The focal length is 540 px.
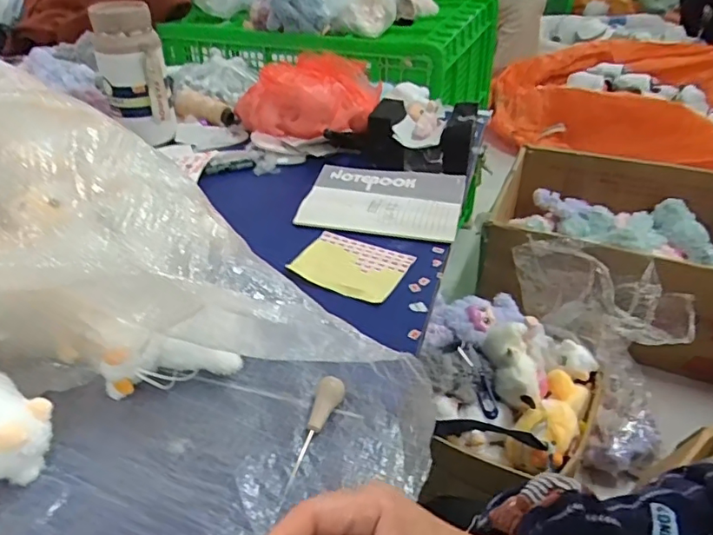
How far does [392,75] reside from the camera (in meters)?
1.020

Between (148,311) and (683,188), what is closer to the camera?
(148,311)

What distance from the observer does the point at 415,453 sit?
0.410 meters

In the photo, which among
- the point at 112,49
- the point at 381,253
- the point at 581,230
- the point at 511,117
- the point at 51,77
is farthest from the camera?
the point at 511,117

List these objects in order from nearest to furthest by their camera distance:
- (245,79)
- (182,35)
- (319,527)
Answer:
1. (319,527)
2. (245,79)
3. (182,35)

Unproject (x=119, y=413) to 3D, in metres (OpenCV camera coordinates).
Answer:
(-0.191, 0.118, 0.440)

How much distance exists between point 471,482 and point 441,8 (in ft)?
3.272

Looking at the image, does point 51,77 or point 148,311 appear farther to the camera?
point 51,77

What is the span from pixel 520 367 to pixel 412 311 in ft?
1.104

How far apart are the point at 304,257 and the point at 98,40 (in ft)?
1.514

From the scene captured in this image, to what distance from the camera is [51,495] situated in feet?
1.247

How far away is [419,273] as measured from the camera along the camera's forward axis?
59.6 centimetres

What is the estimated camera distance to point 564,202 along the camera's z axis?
1.431 meters

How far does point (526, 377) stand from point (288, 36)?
756 mm

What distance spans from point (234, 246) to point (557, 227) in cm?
111.6

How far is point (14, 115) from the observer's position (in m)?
0.413

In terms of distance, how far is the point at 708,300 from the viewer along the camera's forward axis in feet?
3.354

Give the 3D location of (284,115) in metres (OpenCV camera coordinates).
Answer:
(-0.111, -0.234, 0.837)

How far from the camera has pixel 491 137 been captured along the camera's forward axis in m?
1.982

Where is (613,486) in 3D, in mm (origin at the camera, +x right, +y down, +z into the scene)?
(465, 397, 986)

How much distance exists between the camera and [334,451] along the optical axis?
40.8cm

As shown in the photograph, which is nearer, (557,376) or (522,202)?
(557,376)

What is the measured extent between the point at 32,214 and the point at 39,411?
15.1 cm
